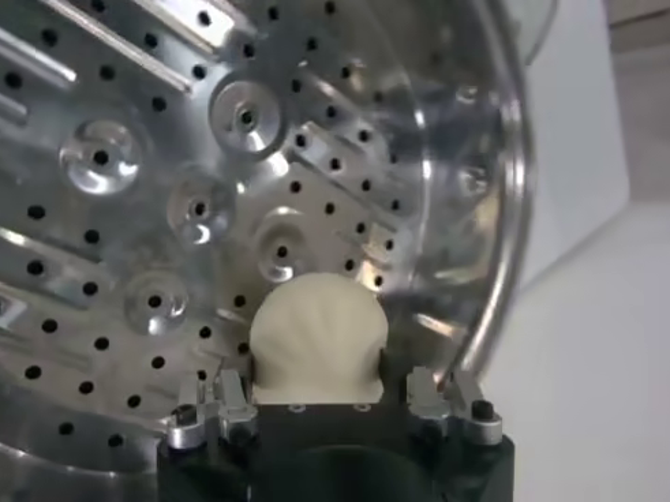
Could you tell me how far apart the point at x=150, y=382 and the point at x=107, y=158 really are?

~114 mm

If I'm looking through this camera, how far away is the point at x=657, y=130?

~806 mm

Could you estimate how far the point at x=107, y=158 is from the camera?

~197 mm

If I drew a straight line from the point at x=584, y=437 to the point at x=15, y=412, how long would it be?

~423 mm

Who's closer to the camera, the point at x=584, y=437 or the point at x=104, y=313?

the point at x=104, y=313

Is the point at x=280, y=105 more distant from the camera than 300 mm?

no

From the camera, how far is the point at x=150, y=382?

~225 mm

